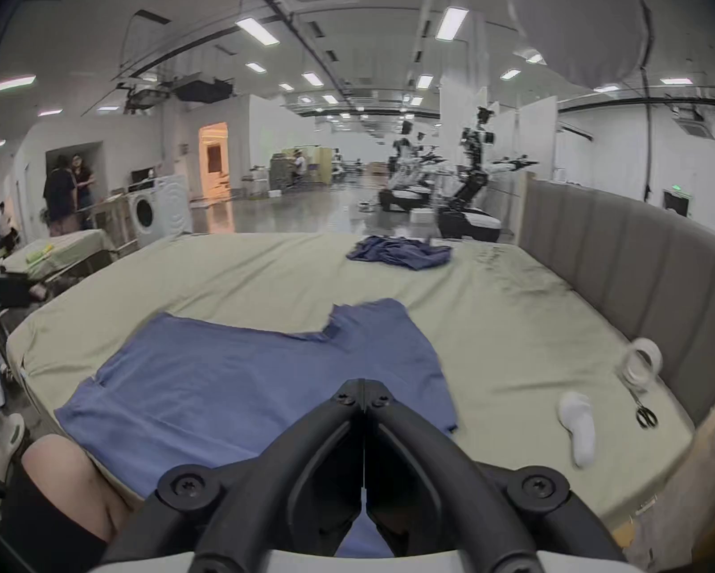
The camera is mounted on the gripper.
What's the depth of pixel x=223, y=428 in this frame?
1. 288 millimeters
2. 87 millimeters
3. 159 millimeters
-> 1
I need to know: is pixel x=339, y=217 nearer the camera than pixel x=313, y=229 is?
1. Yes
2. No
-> 2
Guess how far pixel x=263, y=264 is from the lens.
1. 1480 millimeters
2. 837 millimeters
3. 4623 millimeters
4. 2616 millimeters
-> 2
